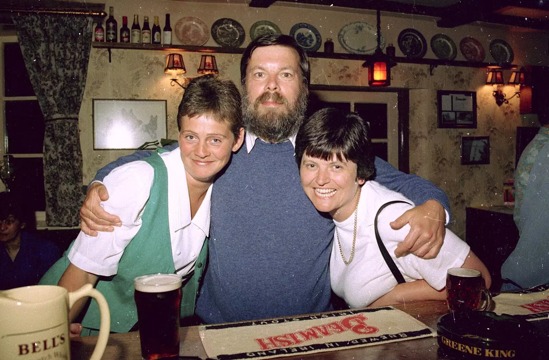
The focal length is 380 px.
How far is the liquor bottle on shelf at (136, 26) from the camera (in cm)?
395.5
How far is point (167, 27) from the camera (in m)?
3.971
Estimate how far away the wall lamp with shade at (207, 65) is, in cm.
401.2
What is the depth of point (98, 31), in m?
3.883
